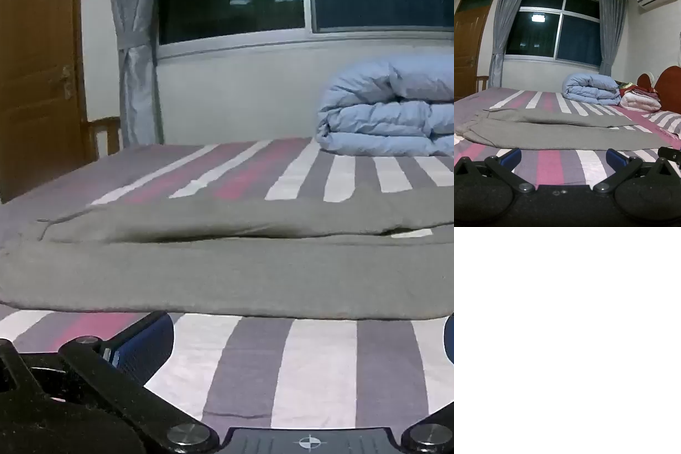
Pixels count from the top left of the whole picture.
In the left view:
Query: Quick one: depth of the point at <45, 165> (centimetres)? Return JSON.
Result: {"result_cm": 228.0}
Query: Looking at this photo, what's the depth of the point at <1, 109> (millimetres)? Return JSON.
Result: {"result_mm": 2243}
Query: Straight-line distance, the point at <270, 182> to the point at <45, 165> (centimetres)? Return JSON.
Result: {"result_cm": 190.6}
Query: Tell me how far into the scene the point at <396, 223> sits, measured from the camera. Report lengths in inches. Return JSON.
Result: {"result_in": 20.1}
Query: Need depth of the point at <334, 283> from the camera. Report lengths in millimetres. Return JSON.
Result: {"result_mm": 396}
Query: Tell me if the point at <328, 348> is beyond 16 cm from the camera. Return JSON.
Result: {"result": true}
